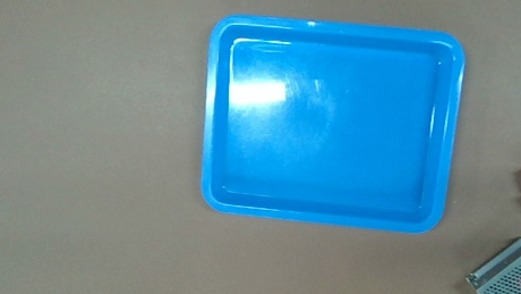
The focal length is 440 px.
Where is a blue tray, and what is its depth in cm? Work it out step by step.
Pixel: (331, 122)
Opposite edges: (206, 112), (453, 134)
Size in the image = sqrt((453 - 206)^2 + (134 - 112)^2) = 248 px
Physical size ≈ 33.0 cm
Depth = focal length * physical size / size in the image = 440 * 33.0 / 248 = 58.5 cm
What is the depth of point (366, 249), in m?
0.634
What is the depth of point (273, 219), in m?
0.635
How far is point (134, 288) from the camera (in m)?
0.663
